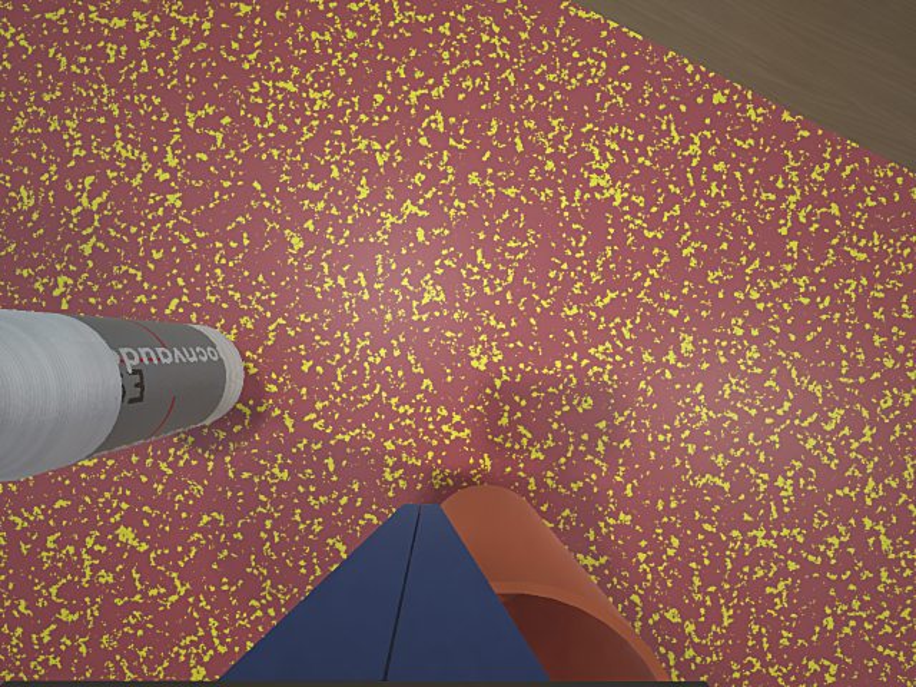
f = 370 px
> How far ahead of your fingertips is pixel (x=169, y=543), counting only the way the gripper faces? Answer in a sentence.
Pixel (x=169, y=543) lies ahead of the gripper tips, along the gripper axis, by 8.2 cm.
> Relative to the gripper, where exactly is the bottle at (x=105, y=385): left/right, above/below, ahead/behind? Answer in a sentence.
The displacement from the fingertips to the bottle at (x=105, y=385) in the end-effector frame is 10.4 cm to the left, 3.7 cm up and 1.0 cm forward.
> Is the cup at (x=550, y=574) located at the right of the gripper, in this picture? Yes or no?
Yes
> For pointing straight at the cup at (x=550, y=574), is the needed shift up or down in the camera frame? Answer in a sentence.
In this camera frame, the fingers aim at the cup at (x=550, y=574) once they move down.
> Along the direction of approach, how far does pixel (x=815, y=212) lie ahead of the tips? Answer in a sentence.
Ignoring sideways offset, pixel (x=815, y=212) is ahead of the fingertips along the gripper's axis by 8.6 cm.
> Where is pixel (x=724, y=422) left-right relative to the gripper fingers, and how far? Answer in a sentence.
The horizontal offset in the image from the tool tip to pixel (x=724, y=422) is 15.3 cm to the right.
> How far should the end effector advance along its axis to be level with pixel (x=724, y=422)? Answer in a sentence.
Only counting the approach direction, pixel (x=724, y=422) is forward of the fingertip plane by 8.0 cm.
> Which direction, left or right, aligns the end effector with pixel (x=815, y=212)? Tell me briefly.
To center on pixel (x=815, y=212), the arm must translate right.
